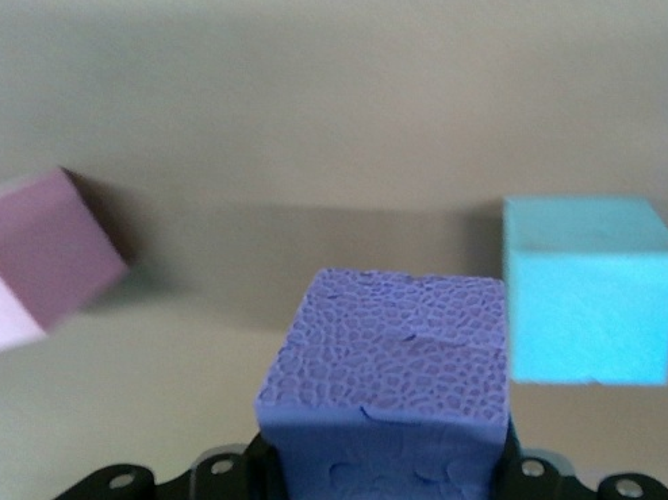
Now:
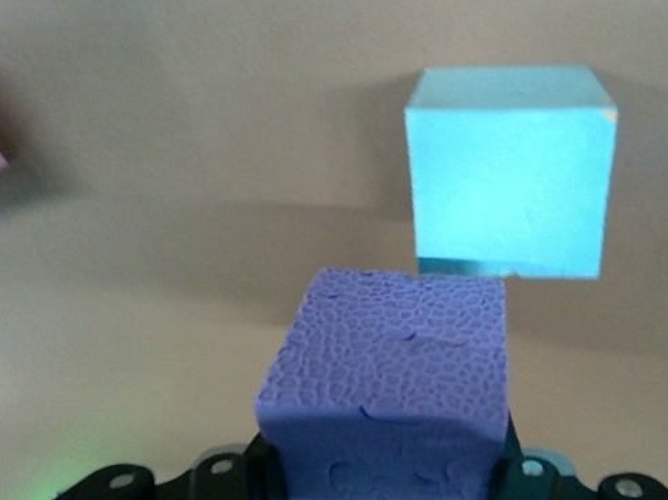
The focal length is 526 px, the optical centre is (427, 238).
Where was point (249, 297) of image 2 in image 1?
hidden
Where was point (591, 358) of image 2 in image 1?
[636, 435]
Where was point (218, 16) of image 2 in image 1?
[329, 148]
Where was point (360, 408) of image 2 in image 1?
moved
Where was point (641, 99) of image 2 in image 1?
out of view
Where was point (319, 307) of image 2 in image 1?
moved
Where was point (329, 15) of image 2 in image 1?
[426, 150]
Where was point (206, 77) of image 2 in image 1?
[312, 195]
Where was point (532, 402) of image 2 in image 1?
[580, 473]
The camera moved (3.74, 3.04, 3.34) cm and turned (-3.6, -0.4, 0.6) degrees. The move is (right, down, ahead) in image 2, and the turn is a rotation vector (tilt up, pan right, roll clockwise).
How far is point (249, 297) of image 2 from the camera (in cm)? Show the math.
In image 1: hidden, so can't triangulate
Depth by eye ≈ 26.7 cm
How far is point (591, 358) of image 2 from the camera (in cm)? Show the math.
In image 1: (636, 435)
Lens distortion: small
Without the rotation = (636, 435) rotated by (3.6, 0.4, -0.6) degrees = (638, 396)
Shift in x = 638 - 591 = 47 px
Pixels from centre = 638 - 427 = 211 px
Depth = (focal length · move right - pixels from centre · move ahead) / shift = (526 · 3.74 - 211 · 3.34) / 47 = (1967.24 - 704.74) / 47 = 1262.5 / 47 = 26.9 cm
